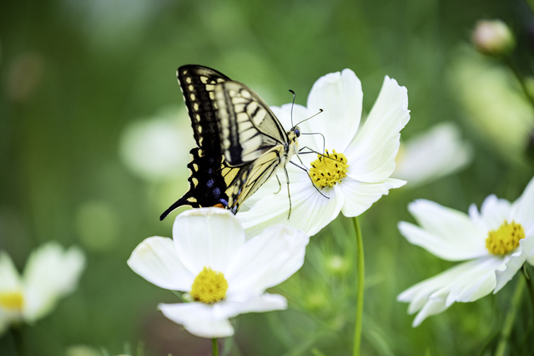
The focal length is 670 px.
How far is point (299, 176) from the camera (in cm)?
27.6
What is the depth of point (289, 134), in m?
0.27
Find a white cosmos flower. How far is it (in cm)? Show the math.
Position in the image: (218, 267)
Edges: (136, 272), (303, 261)
Size in the image = √((303 - 136)² + (272 - 261)²) = 167 px
Physical size ≈ 5.4 cm
Distance from the camera = focal length · physical size / size in the image = 670 · 5.4 / 167 = 21.7 cm
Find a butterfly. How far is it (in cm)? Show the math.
Position in the image: (229, 140)
Edges: (216, 70), (236, 212)
Size in the image = √((236 - 216)² + (212 - 70)²) = 143 px
Physical size ≈ 5.4 cm
Distance from the camera = focal length · physical size / size in the image = 670 · 5.4 / 143 = 25.3 cm
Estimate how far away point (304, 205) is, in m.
0.25
